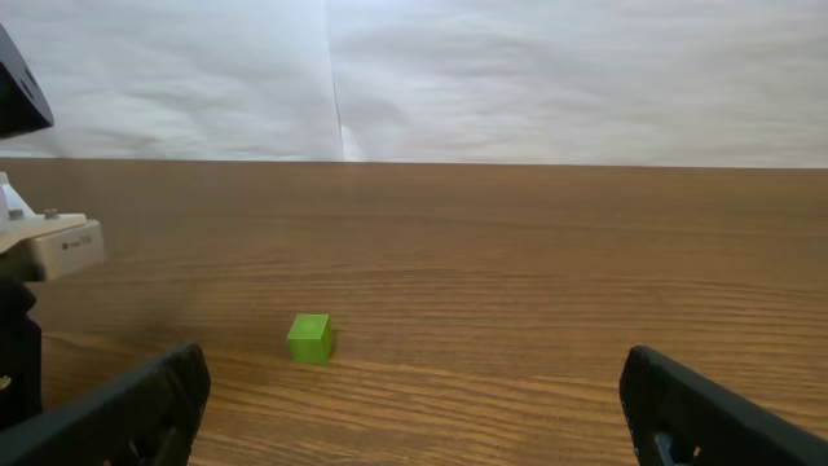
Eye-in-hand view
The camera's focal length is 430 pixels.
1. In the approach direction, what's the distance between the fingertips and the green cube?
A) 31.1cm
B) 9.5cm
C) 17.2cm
C
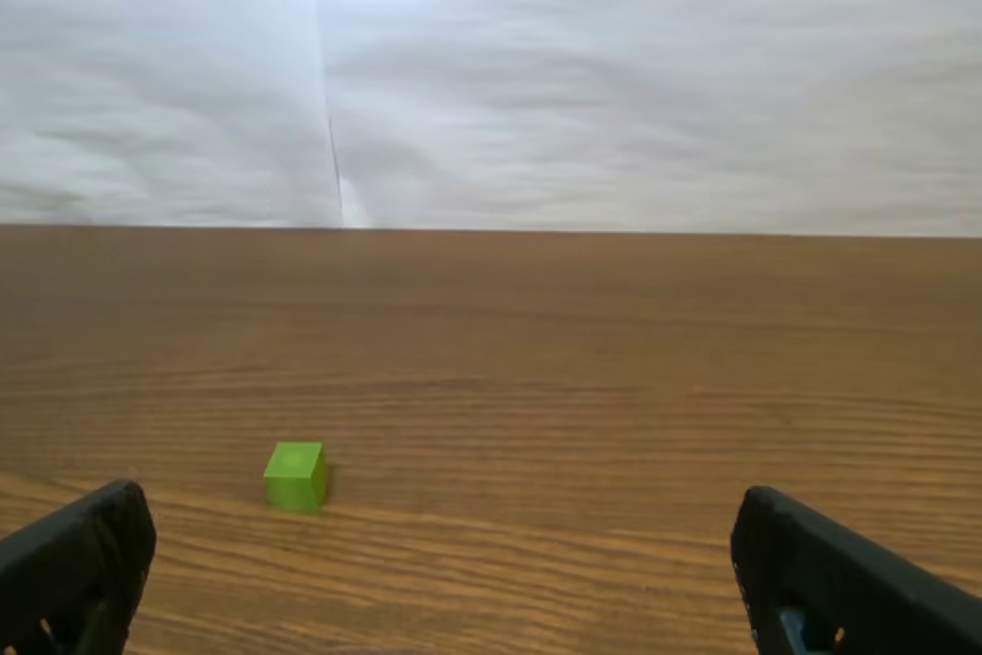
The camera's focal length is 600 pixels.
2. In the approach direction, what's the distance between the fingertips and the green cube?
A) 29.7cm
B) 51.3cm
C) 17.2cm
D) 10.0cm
C
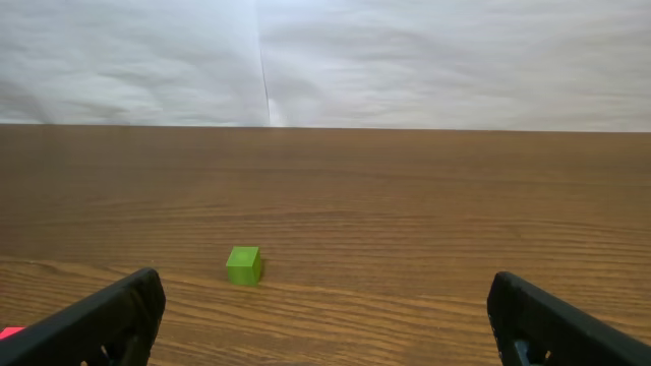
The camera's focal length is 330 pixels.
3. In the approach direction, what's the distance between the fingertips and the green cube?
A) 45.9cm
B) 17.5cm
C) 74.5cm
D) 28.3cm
B
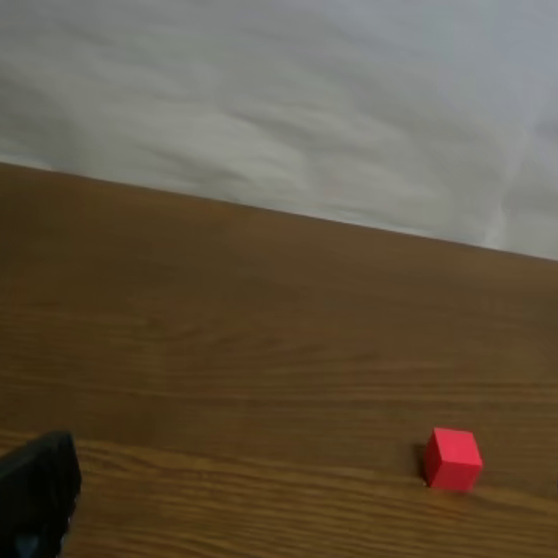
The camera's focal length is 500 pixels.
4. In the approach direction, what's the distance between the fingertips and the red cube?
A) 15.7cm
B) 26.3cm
A
